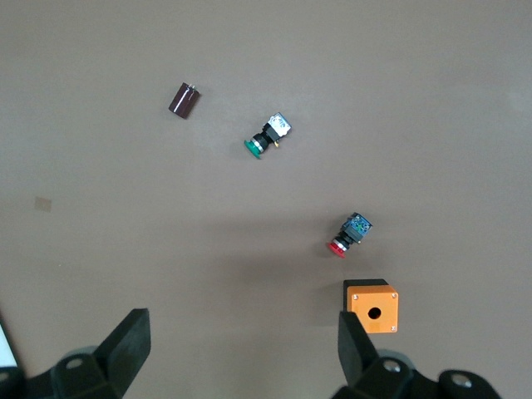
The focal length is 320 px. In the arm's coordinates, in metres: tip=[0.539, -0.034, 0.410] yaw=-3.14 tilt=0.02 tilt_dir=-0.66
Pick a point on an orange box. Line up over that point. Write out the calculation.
Orange box: pixel (371, 298)
Spot straight below the gripper: (264, 210)
Gap right in the image ≈ 0.177 m
Gap up in the image ≈ -0.139 m
Image right, in the arm's axes = (cos(yaw), sin(yaw)) = (cos(-3.14), sin(-3.14)) = (-1.000, -0.002)
Image up, in the arm's axes = (-sin(yaw), cos(yaw)) = (0.002, -1.000)
Move = gap right · image right + gap up · image up = 0.177 · (-1.000, -0.002) + (-0.139) · (0.002, -1.000) = (-0.177, 0.139) m
Target = tip + move = (0.539, -0.034) + (-0.177, 0.139) = (0.362, 0.105) m
Distance to move = √((-0.177)² + 0.139²) = 0.225 m
Lined up before the move (within 0.02 m)? 0.225 ≥ 0.02, so no
